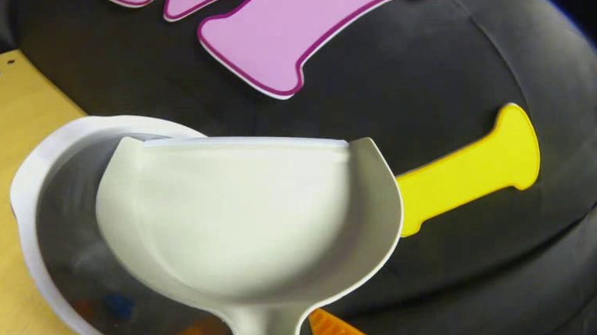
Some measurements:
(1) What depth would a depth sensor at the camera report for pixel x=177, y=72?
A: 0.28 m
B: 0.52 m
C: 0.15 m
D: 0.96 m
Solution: A: 0.28 m
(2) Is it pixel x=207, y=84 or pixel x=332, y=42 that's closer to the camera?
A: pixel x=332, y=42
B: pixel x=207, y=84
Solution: A: pixel x=332, y=42
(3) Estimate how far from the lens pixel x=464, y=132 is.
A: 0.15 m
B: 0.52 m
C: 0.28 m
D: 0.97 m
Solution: C: 0.28 m
